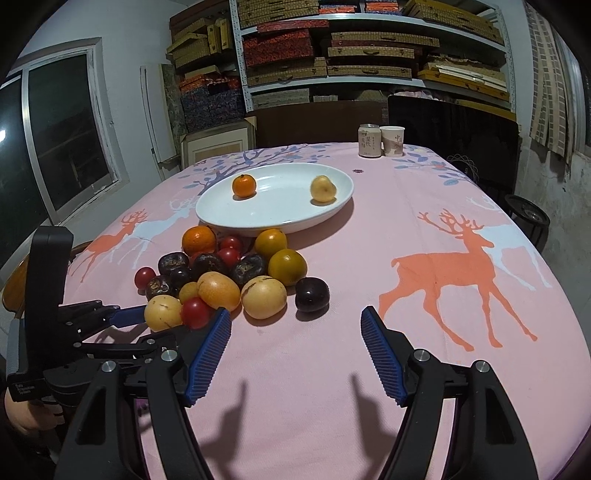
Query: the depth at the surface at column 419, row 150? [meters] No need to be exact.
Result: 0.59 m or so.
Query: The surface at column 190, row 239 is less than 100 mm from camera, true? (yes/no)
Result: No
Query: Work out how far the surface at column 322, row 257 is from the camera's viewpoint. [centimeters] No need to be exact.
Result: Somewhere near 26 cm.
